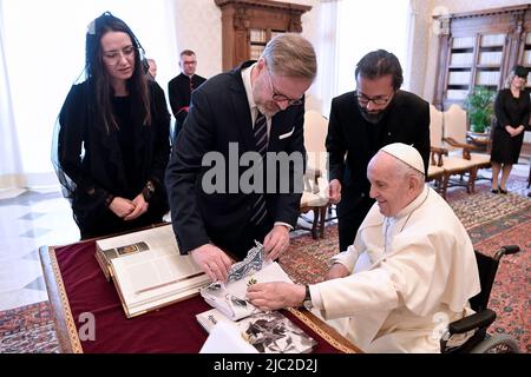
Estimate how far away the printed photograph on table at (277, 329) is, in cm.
110.0
